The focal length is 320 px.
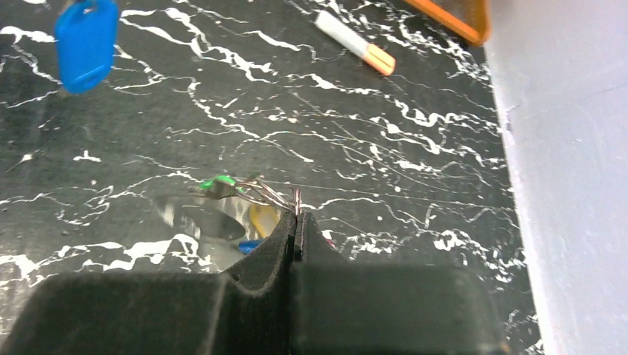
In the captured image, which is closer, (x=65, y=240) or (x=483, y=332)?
(x=483, y=332)

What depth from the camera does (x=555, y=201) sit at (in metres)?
0.48

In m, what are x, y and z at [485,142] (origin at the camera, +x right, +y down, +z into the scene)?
(0.275, -0.062, 0.514)

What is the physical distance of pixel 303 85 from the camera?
1.178 feet

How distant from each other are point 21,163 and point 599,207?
2.055 ft

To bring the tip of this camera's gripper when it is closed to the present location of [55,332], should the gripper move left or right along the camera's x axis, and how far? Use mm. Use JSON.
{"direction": "left", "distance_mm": 16}

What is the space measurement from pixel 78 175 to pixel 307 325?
0.881 ft

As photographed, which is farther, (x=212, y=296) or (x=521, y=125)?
(x=521, y=125)

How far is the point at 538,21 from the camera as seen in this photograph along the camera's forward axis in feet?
1.72

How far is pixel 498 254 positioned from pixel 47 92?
544 millimetres

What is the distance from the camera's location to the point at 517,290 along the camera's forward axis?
46.2cm

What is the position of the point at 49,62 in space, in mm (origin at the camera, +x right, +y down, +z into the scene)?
(-203, -91, 243)

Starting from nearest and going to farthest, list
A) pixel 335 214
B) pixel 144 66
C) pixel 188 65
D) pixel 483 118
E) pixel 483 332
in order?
pixel 483 332 → pixel 144 66 → pixel 188 65 → pixel 335 214 → pixel 483 118

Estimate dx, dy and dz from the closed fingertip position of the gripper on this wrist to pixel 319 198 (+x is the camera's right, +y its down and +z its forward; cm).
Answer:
(1.3, 0.1, 18.4)

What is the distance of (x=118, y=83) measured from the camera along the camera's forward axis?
0.26m

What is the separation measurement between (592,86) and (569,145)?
86mm

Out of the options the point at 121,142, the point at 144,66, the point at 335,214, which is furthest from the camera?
the point at 335,214

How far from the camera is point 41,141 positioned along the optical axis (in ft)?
0.75

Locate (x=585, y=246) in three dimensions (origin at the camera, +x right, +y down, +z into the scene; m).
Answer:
(0.375, 0.091, 0.440)

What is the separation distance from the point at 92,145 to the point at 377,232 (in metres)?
0.28

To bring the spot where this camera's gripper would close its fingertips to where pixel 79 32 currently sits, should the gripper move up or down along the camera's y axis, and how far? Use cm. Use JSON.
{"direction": "up", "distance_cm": 6.2}

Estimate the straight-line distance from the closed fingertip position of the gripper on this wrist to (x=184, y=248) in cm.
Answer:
15.1

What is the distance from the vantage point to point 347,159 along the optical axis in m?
0.36

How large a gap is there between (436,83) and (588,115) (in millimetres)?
213

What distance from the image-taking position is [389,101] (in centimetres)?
42.3

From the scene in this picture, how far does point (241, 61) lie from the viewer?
12.87 inches

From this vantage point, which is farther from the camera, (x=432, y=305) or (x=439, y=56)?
(x=439, y=56)
